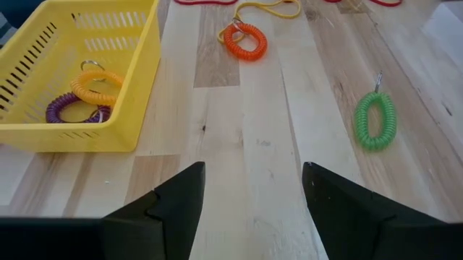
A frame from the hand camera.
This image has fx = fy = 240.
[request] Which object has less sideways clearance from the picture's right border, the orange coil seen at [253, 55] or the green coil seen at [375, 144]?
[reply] the green coil
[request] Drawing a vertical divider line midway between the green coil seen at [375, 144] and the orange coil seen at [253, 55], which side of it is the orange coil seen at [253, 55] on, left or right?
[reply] left
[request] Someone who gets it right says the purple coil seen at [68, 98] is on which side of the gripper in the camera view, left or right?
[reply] left
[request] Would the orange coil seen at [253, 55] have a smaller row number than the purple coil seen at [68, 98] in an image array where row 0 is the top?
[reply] yes
